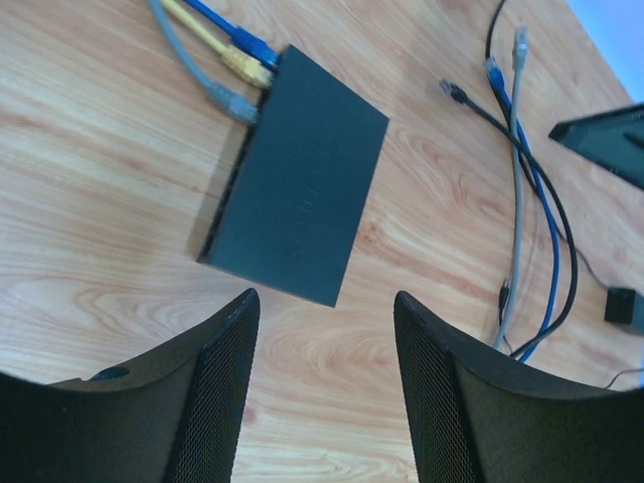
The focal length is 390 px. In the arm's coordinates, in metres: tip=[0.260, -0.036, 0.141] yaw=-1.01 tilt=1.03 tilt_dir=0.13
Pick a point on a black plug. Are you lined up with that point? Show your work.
Black plug: pixel (453, 91)
Spot straight below the gripper: (212, 280)
Error right in the picture ≈ 0.209 m
Error up in the picture ≈ 0.170 m
Picture right, in the arm's axes = (cos(yaw), sin(yaw)) = (cos(-1.01), sin(-1.01)) = (0.532, -0.847)
Picture up, in the arm's axes = (-sin(yaw), cos(yaw)) = (0.847, 0.532)
Move = error right × picture right + error up × picture up = 0.209 × (0.532, -0.847) + 0.170 × (0.847, 0.532) = (0.255, -0.087) m
Target = tip + move = (0.260, -0.036) + (0.255, -0.087) = (0.515, -0.123) m
Length of the move = √(0.255² + (-0.087)²) = 0.269 m
Lined up (within 0.02 m)? 0.269 ≥ 0.02, so no
